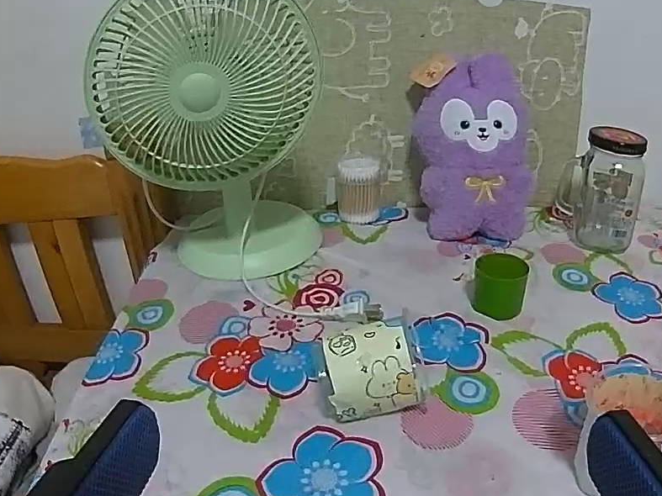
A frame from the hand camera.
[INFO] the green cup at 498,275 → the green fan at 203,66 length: 0.33 m
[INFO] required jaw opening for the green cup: 0.05 m
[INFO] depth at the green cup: 0.50 m
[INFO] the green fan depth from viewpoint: 0.40 m
